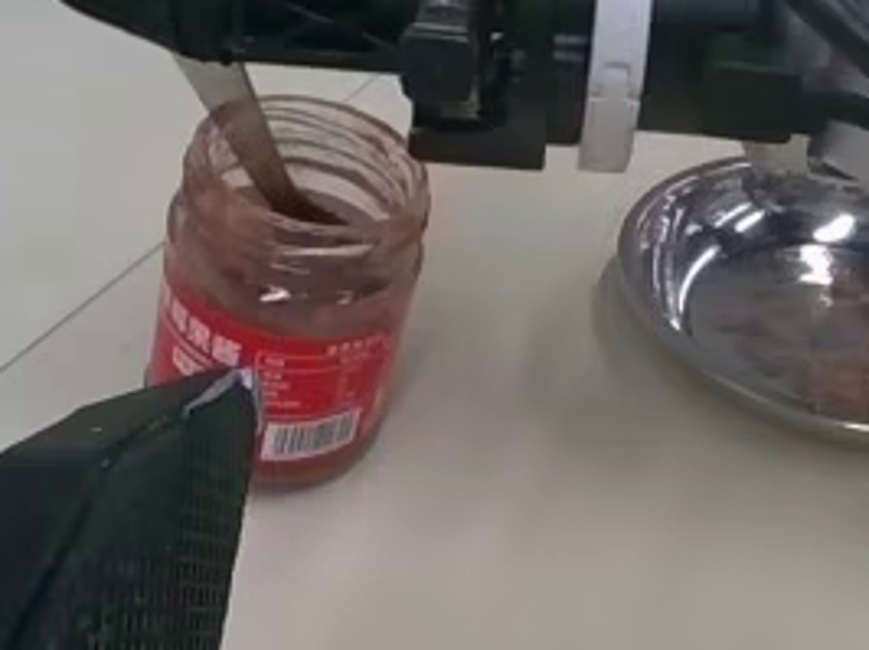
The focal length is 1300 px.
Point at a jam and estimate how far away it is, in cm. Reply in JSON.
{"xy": [295, 262], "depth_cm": 27.1}
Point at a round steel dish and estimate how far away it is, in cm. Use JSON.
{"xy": [857, 302], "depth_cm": 39.0}
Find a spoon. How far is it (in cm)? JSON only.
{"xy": [223, 109], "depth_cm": 27.1}
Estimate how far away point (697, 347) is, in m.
0.344
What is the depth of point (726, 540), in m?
0.308
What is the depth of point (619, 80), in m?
0.235
